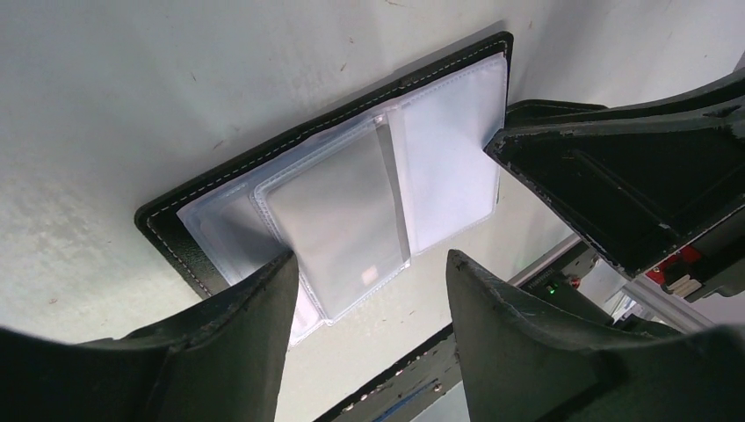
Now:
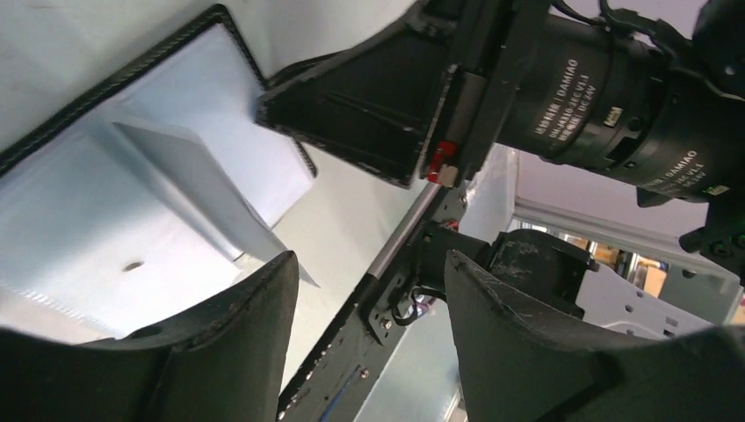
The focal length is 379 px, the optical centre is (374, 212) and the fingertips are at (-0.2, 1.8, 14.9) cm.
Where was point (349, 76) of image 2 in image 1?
[614, 148]
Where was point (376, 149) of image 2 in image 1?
[605, 227]
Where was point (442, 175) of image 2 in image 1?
[678, 283]
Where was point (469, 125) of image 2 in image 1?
[730, 243]
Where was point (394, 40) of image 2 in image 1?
[697, 133]
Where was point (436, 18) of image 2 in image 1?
out of view
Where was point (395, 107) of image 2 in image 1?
[654, 198]
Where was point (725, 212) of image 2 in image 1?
out of view
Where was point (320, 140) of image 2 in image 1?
[547, 193]
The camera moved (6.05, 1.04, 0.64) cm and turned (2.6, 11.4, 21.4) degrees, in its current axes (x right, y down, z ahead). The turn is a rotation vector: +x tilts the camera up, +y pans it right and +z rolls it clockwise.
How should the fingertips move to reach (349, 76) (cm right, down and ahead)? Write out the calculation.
Match in image 1: (614, 148)
Lens distortion: small
Corrected for the turn = (614, 148) rotated by (-2.6, -11.4, -21.4) degrees = (487, 108)
Disparity in x = 487 - 349 = 138 px
Pixels from centre = 487 - 374 = 113 px
Depth = (focal length × move right - pixels from centre × move ahead) / disparity = (379 × 6.05 - 113 × 0.64) / 138 = (2292.95 - 72.32) / 138 = 2220.63 / 138 = 16.1 cm
Right of the camera = (x - centre x) × depth / focal length = (349 - 374) × 16.1 / 379 = -1.1 cm
Down from the camera = (y - centre y) × depth / focal length = (76 - 212) × 16.1 / 379 = -5.8 cm
From the fingertips = (right, down, depth) - fingertips = (-1.1, -5.8, 16.1) - (-0.2, 1.8, 14.9) = (-0.9, -7.6, 1.2) cm
Would closing now pinch that exact spot? no
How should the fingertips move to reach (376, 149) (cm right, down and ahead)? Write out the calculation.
Match in image 1: (605, 227)
Lens distortion: small
Corrected for the turn = (605, 227) rotated by (-2.6, -11.4, -21.4) degrees = (507, 177)
Disparity in x = 507 - 376 = 131 px
Pixels from centre = 507 - 374 = 133 px
Depth = (focal length × move right - pixels from centre × move ahead) / disparity = (379 × 6.05 - 133 × 0.64) / 131 = (2292.95 - 85.12) / 131 = 2207.83 / 131 = 16.9 cm
Right of the camera = (x - centre x) × depth / focal length = (376 - 374) × 16.9 / 379 = 0.1 cm
Down from the camera = (y - centre y) × depth / focal length = (149 - 212) × 16.9 / 379 = -2.8 cm
From the fingertips = (right, down, depth) - fingertips = (0.1, -2.8, 16.9) - (-0.2, 1.8, 14.9) = (0.3, -4.6, 2.0) cm
Would closing now pinch that exact spot? no
